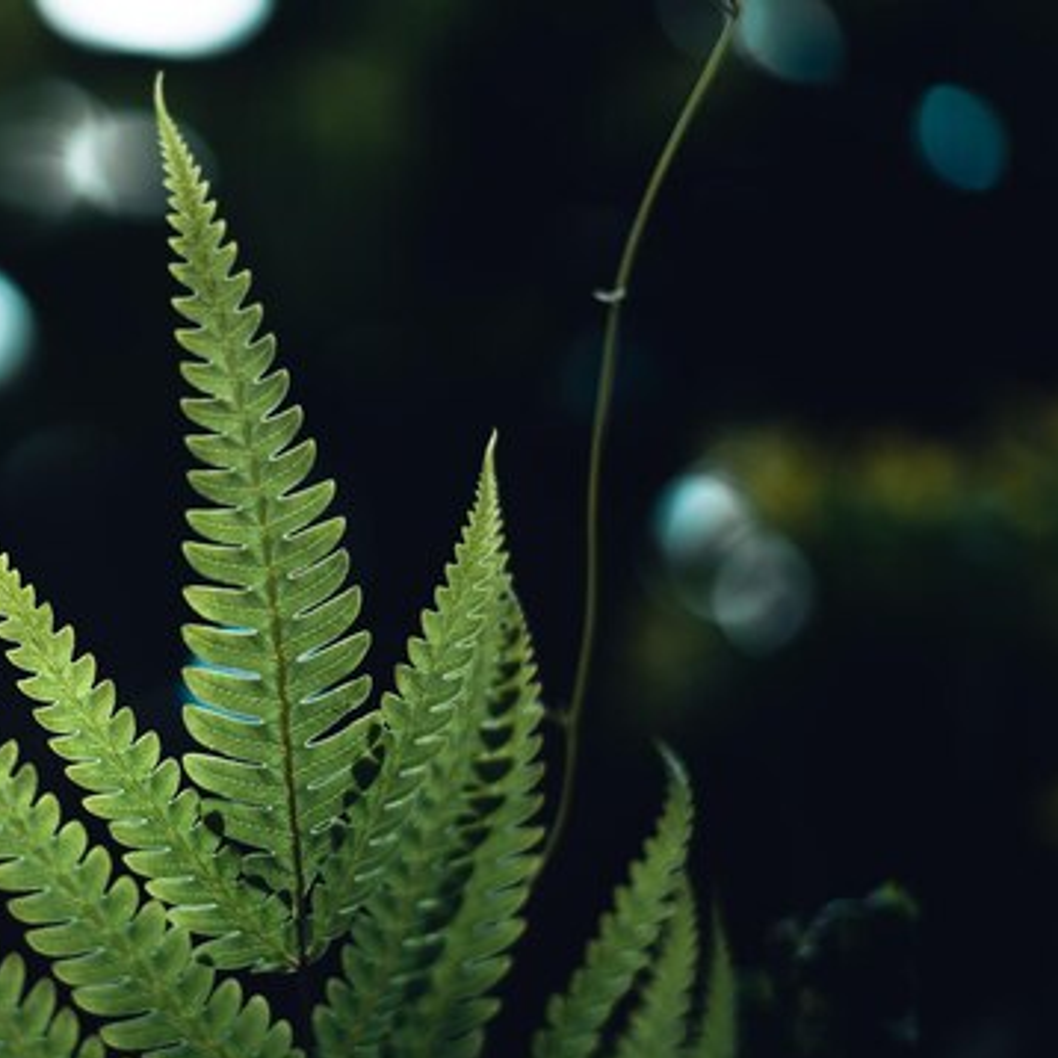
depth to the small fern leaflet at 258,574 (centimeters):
37
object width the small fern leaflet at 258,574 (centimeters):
2
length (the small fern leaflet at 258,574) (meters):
0.12
